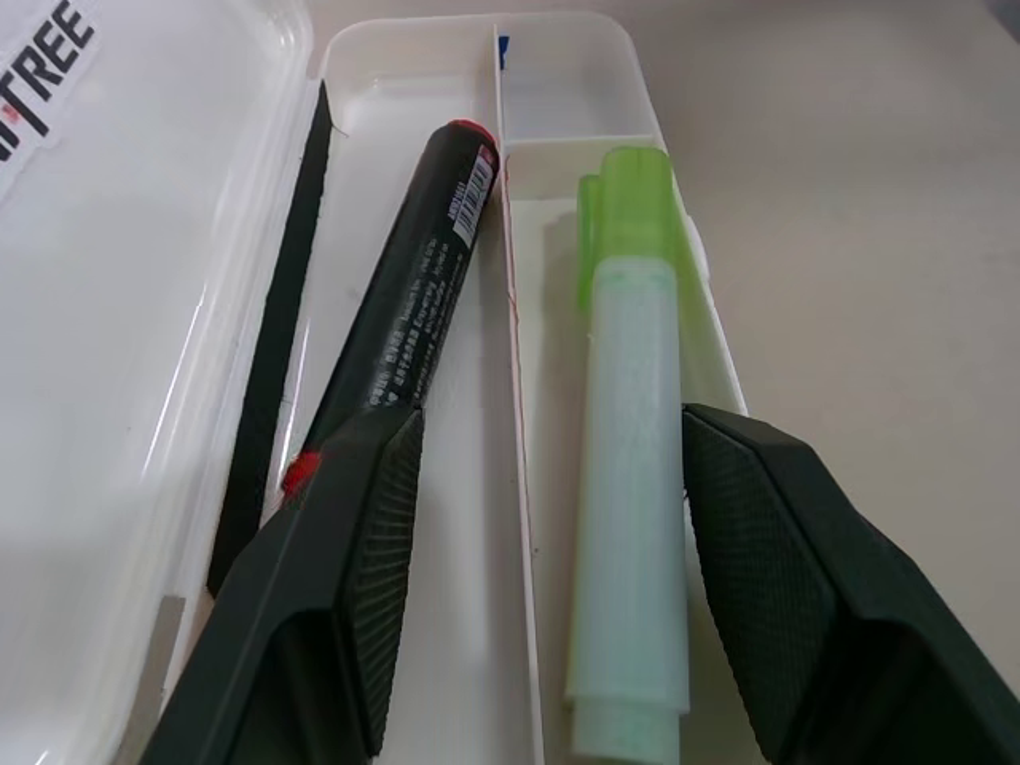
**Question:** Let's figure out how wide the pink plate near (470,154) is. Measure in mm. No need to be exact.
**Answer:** I don't see the pink plate anywhere in the frame.

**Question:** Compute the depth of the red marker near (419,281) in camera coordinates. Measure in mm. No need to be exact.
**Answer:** ~121 mm.

